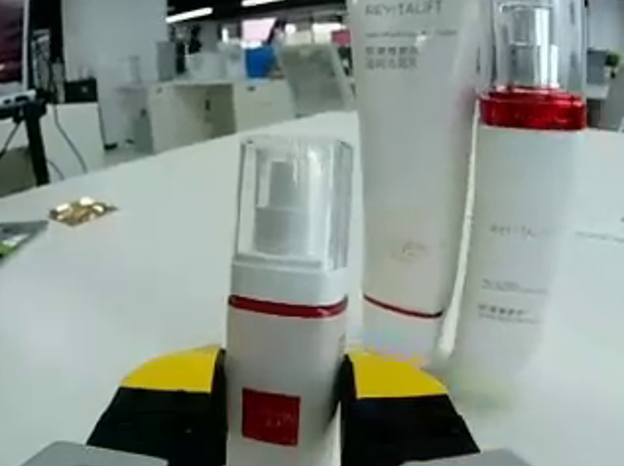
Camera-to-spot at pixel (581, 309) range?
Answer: approximately 8.4 inches
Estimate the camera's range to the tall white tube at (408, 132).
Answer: approximately 6.0 inches
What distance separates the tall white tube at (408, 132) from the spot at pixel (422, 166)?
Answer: approximately 0.5 inches
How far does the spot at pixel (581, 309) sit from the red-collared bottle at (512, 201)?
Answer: approximately 5.6 inches
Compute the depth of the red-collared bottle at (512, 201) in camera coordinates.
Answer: approximately 5.0 inches
